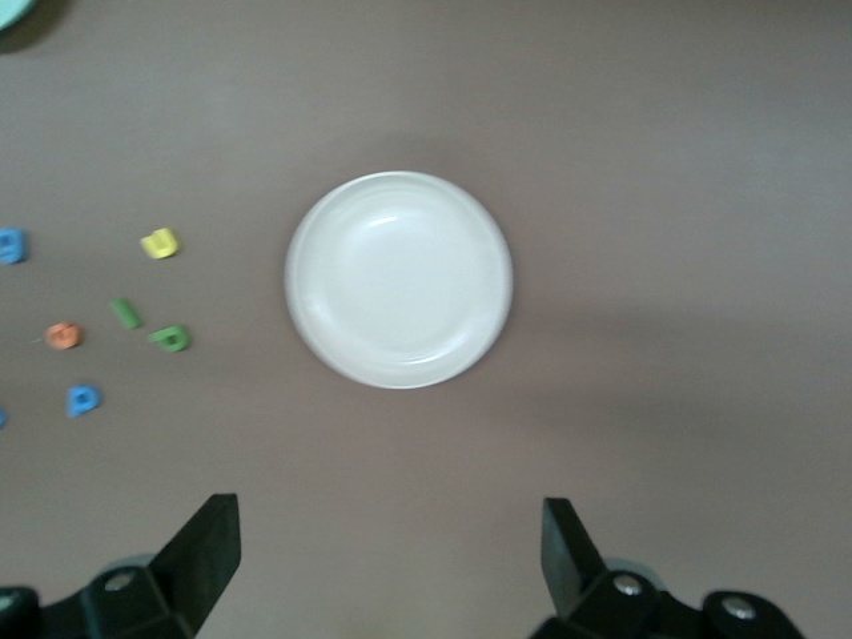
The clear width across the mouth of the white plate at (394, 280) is 18.8 cm.
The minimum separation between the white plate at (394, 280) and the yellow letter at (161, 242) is 11.0 cm.
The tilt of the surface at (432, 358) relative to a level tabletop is 21°.
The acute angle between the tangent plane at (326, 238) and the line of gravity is 63°.
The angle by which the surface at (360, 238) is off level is 3°.
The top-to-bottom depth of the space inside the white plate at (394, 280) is 1.8 cm.
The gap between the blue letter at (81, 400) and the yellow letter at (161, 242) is 15.5 cm.
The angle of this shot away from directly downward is 13°.
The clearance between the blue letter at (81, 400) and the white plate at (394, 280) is 23.4 cm.
